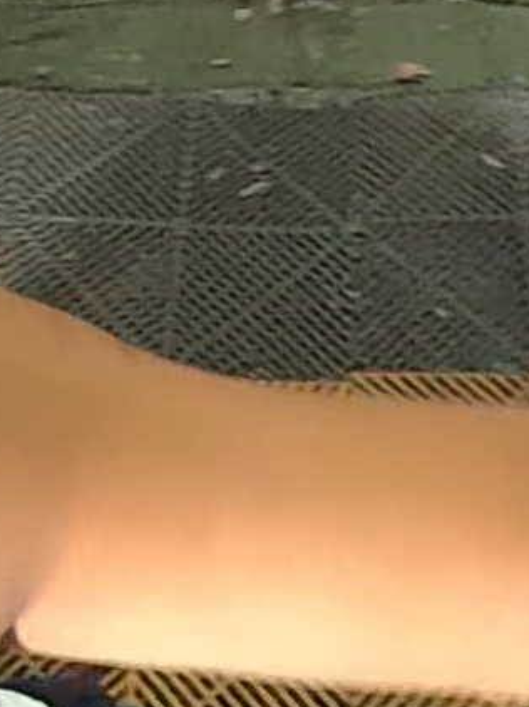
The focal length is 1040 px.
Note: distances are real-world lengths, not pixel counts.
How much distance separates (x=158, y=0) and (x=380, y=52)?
313 mm

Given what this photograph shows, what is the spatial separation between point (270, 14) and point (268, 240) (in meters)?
0.393

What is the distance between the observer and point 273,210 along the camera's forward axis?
123.9 cm

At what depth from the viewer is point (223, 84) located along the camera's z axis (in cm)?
132.1

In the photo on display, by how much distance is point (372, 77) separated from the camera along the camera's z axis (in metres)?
1.344

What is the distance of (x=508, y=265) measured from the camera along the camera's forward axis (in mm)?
1182

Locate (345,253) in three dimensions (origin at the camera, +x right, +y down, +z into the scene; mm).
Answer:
(96, -117, 1221)

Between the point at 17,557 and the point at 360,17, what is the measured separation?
1.302 m

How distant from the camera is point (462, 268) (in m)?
1.194

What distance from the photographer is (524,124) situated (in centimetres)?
127.0

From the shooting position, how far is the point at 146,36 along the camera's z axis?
4.476 feet

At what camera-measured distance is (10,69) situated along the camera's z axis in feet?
4.425

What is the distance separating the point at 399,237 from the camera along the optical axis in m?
1.213

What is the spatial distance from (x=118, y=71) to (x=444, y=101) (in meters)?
0.418

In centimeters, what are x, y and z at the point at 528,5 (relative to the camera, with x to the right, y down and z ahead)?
(36.7, -48.3, 144.4)

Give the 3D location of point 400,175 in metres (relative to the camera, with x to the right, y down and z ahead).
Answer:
(0.165, -0.215, 1.253)

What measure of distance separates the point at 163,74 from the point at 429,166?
359mm
